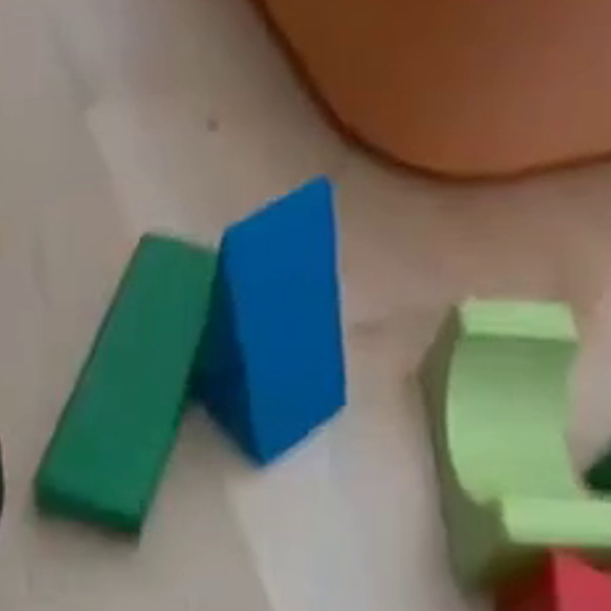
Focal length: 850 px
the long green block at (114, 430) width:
2.4 cm
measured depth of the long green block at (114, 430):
18.7 cm
